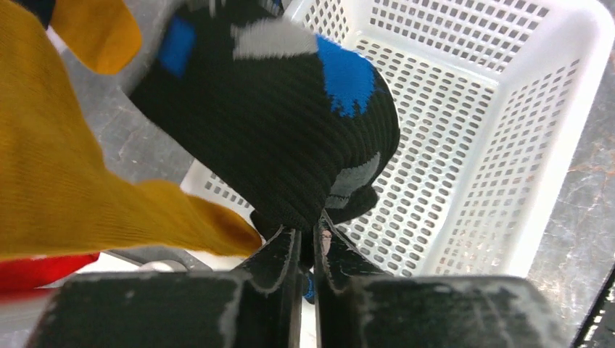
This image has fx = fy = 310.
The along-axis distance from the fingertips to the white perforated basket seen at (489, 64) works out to 9.3 inches.
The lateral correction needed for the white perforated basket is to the right.
